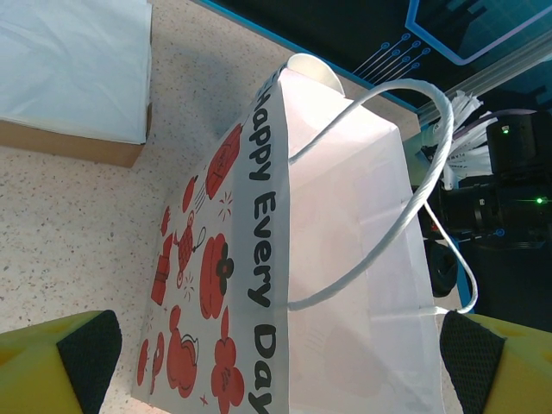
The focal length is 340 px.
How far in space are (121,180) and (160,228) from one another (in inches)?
2.91

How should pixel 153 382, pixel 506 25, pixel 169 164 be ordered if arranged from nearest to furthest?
pixel 153 382 → pixel 169 164 → pixel 506 25

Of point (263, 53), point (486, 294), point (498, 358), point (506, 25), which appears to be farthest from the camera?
point (486, 294)

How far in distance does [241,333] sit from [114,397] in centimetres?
24.0

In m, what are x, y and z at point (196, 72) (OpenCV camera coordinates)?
(-0.121, -0.202, 0.506)

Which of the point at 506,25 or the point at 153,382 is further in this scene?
the point at 506,25

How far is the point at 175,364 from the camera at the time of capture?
0.239 meters

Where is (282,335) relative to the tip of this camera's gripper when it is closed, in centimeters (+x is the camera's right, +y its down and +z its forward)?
(0.2, 2.2, 5.2)

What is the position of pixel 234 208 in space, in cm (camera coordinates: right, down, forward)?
(-2.5, 0.1, 20.0)

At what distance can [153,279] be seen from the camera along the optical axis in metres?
0.375

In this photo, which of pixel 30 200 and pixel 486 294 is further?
pixel 486 294

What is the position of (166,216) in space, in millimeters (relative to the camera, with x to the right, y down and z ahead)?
(-124, 12, 378)

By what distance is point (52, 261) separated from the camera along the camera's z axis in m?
0.327

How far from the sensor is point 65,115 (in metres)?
0.319

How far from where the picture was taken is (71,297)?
327 mm

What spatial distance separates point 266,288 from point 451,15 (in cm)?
73.3

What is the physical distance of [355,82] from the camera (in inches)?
30.65

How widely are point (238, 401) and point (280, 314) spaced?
5.1cm

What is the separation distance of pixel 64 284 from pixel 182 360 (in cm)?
17.8

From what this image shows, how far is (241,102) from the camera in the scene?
1.768ft

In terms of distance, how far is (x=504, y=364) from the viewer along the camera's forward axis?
0.068 meters

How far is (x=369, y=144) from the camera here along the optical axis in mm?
276

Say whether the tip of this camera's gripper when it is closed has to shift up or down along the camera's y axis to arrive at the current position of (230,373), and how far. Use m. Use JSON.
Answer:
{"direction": "down", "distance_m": 0.051}

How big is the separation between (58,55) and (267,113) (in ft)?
0.879

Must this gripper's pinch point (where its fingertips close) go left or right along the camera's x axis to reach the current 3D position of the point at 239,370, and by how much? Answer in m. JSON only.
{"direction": "left", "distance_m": 0.019}

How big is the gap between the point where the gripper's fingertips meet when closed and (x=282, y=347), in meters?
0.057

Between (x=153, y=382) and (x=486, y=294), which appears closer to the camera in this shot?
(x=153, y=382)
